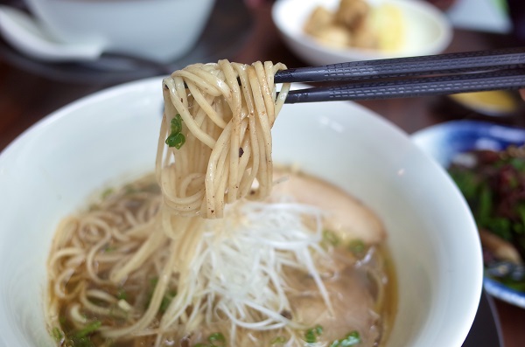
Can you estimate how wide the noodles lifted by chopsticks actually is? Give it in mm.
50 millimetres wide.
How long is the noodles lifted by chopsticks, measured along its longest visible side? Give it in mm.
Somewhere around 70 millimetres.
